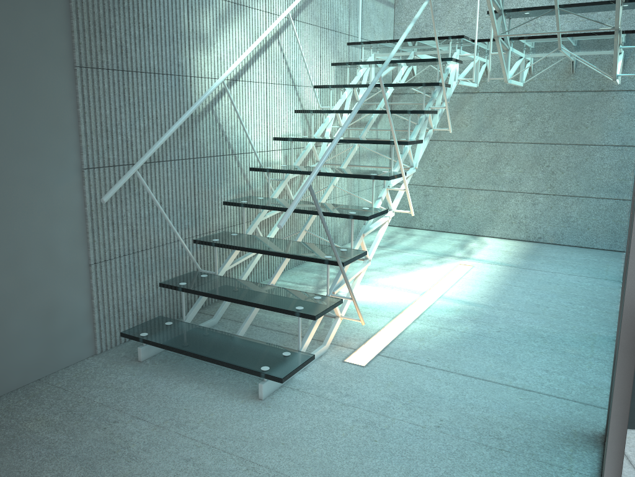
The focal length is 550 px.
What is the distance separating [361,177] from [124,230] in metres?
1.13

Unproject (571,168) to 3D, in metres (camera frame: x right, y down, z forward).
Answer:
(1.99, -0.40, 4.32)

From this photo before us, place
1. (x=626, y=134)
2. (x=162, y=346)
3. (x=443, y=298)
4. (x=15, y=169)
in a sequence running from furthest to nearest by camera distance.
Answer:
(x=626, y=134) > (x=443, y=298) > (x=162, y=346) > (x=15, y=169)

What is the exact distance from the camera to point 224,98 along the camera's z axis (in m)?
2.97

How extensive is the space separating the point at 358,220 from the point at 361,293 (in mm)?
1436

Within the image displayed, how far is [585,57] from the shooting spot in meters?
4.15

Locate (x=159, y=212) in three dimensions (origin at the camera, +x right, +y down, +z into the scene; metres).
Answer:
(-0.76, -0.03, 2.62)

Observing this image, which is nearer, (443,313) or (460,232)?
(443,313)

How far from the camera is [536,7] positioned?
326 cm

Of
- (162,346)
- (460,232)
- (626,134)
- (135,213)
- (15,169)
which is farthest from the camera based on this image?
(460,232)

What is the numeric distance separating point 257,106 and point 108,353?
159 cm

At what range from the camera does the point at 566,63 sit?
4216mm

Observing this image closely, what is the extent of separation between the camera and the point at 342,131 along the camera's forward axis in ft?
6.90

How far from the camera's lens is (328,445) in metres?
1.75

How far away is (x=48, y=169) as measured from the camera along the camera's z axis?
6.96ft

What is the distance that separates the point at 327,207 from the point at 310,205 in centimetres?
10

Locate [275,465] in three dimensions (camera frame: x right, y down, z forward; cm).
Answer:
(-13, 74, 165)

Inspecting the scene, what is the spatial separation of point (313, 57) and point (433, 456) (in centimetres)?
274

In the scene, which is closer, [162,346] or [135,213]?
[162,346]

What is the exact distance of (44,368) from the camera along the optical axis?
2.19 metres

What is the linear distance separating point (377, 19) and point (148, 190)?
9.44ft

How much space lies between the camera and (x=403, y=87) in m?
3.32

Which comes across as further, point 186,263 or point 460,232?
point 460,232
